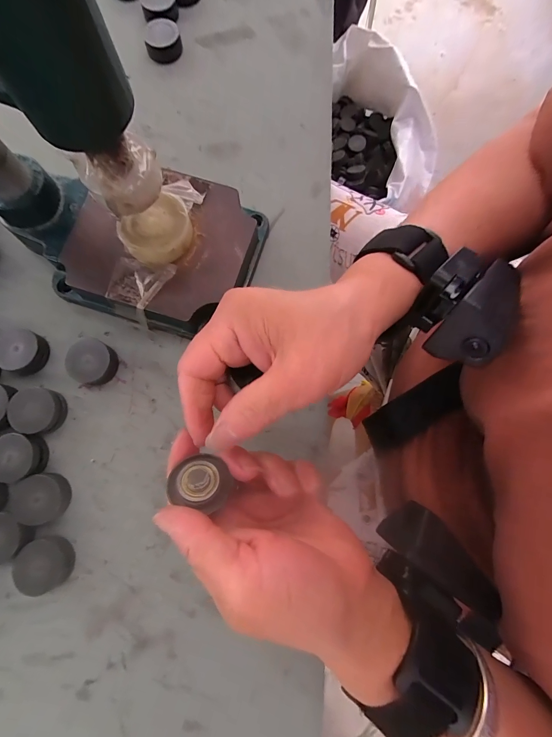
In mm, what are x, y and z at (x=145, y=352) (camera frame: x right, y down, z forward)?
(-102, -11, 244)

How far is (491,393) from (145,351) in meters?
0.23

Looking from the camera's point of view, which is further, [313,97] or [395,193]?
[395,193]

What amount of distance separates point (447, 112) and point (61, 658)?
5.910ft

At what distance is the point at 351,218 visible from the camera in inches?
12.86

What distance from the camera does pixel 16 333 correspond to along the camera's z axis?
23.0cm

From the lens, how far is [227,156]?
291mm

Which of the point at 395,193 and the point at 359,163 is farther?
the point at 359,163

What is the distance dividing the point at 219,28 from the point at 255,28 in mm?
34

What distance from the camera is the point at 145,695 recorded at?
0.627 feet

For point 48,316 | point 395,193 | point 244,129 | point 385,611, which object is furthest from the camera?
point 395,193

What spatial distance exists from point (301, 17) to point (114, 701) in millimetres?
590

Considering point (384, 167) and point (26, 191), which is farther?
point (384, 167)

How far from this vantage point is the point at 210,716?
0.19 meters

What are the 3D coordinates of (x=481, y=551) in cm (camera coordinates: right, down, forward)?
(13.1, 11.9, 20.0)

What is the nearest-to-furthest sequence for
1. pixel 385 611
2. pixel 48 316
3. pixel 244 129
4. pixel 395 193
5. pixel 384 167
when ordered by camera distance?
pixel 385 611
pixel 48 316
pixel 244 129
pixel 395 193
pixel 384 167

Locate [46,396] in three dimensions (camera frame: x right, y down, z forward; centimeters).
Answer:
(-16.6, 2.2, 22.2)

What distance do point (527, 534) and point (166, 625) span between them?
0.23 m

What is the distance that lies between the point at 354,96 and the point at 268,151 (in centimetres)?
57.5

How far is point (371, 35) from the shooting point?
0.61 metres

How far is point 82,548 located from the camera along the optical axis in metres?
0.21

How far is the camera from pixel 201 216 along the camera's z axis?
0.24m

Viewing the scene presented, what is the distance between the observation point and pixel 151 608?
0.20 metres
